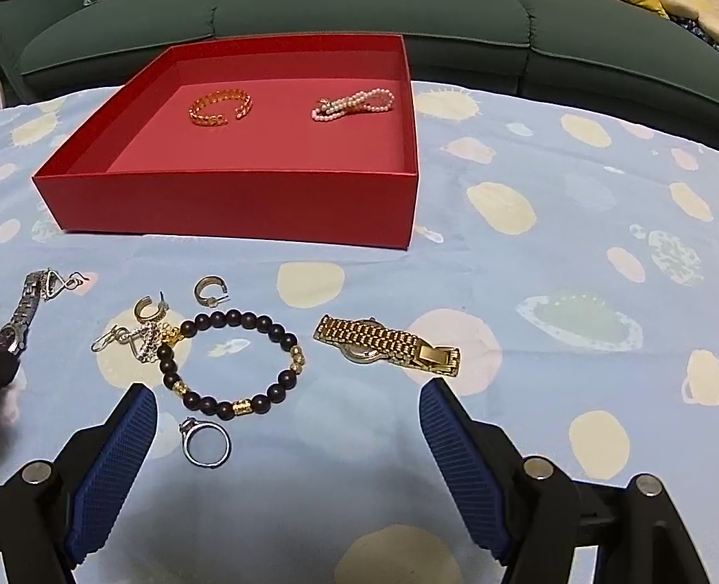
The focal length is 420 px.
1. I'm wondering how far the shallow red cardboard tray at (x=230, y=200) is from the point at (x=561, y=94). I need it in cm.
The real-world distance between the point at (x=561, y=94) and the shallow red cardboard tray at (x=230, y=200) is approximately 89.9 cm.
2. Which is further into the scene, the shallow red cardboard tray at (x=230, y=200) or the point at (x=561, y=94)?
Seen from the camera, of the shallow red cardboard tray at (x=230, y=200) and the point at (x=561, y=94) the further one is the point at (x=561, y=94).
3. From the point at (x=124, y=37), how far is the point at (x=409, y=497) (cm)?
The Euclidean distance from the point at (x=124, y=37) to the point at (x=409, y=497) measures 112.6 cm.
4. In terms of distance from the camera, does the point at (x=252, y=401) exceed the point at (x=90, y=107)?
nope
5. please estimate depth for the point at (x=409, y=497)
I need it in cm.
The estimated depth of the point at (x=409, y=497) from the camera is 14.9 cm.
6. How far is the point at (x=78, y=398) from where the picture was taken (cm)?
The distance between the lens and the point at (x=78, y=398) is 16.8 cm.
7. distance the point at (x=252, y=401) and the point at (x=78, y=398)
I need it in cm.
A straight line from the point at (x=252, y=401) to the point at (x=78, y=398) would be 9.0 cm long.
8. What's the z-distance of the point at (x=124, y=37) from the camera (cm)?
Relative to the camera, the point at (x=124, y=37) sits at a depth of 78.9 cm.
